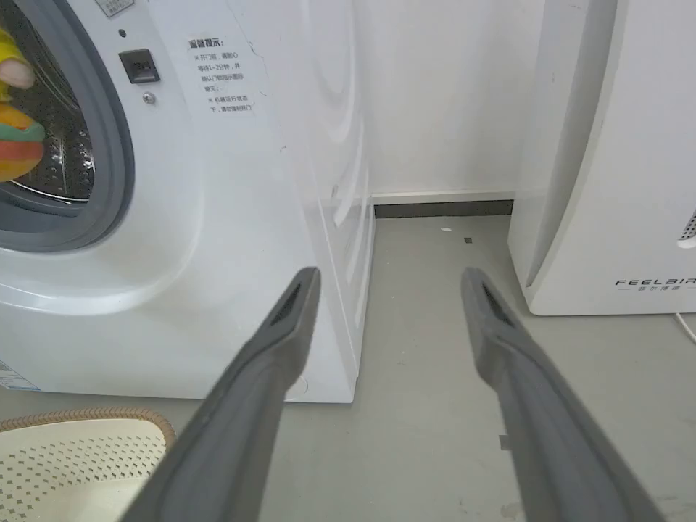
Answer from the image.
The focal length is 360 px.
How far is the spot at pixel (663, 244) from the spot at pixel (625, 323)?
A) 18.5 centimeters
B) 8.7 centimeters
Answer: A) 18.5 centimeters
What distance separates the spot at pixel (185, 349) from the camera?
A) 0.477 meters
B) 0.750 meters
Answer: A) 0.477 meters
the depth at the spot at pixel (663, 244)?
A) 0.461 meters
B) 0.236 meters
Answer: A) 0.461 meters
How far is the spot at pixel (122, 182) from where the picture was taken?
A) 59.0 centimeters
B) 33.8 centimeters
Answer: B) 33.8 centimeters
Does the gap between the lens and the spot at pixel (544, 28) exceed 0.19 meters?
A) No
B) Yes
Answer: B) Yes
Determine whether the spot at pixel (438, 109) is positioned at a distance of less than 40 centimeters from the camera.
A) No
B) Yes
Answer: A) No
